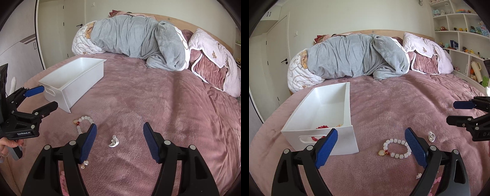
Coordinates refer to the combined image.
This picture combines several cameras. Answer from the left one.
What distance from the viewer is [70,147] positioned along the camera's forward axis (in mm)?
64

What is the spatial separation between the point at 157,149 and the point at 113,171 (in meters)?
0.128

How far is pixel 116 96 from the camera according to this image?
1.059 ft

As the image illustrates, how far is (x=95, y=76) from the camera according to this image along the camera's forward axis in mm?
398

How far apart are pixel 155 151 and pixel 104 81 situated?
0.397 meters

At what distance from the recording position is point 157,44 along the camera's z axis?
0.497 m

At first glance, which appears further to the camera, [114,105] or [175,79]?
[175,79]

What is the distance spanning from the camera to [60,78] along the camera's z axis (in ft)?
1.224

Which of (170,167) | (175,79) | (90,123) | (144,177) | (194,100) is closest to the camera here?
(170,167)

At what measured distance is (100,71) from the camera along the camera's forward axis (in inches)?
16.96

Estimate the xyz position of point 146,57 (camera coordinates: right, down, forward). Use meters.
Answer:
(0.197, -0.331, 0.635)

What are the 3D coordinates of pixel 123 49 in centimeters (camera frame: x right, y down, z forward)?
(2.6, -42.0, 69.2)

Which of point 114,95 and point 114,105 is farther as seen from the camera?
point 114,95

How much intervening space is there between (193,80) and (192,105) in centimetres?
21.0

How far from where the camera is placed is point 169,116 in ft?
0.800

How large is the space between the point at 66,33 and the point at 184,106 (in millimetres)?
2648

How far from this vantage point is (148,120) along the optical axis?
23.4 centimetres
